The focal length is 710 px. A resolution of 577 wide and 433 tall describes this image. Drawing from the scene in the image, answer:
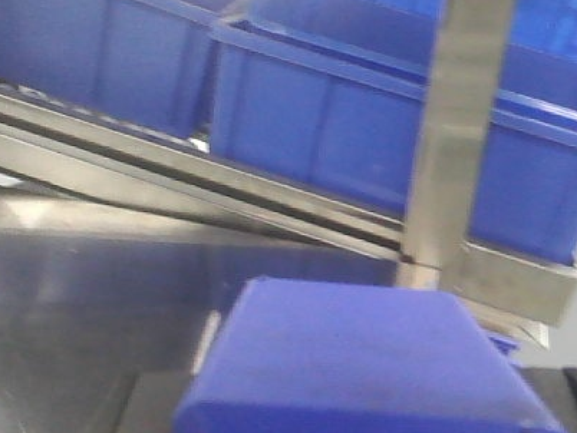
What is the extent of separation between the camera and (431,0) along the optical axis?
1022mm

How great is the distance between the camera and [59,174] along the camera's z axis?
836mm

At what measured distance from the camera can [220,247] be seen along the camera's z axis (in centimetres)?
75.1

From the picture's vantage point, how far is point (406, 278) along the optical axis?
0.719 m

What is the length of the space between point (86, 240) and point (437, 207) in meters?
0.357

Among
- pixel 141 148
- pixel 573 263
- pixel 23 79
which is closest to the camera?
pixel 573 263

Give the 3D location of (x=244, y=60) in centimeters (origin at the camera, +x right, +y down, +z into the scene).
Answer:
(-4.7, -17.3, 79.3)

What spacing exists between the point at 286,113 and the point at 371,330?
0.717 m

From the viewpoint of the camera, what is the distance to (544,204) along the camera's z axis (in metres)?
0.753

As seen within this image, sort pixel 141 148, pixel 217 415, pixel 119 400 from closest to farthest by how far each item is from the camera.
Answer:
1. pixel 217 415
2. pixel 119 400
3. pixel 141 148

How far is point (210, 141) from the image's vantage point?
845mm

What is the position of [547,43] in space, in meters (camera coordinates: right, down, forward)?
(0.374, -0.250, 0.998)

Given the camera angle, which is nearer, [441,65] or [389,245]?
[441,65]

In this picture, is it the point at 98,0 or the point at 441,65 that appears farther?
the point at 98,0

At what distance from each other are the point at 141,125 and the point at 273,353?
851 millimetres

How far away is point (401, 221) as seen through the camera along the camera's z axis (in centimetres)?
78.4

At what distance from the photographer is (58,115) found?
855 millimetres

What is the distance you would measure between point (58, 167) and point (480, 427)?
0.814 metres

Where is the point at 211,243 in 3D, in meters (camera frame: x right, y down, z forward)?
(-0.080, 0.028, 0.756)

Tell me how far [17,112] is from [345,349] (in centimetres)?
84.6

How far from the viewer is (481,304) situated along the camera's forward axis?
79.6cm

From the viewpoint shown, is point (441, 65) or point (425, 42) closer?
point (441, 65)

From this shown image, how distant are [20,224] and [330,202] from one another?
0.326 meters
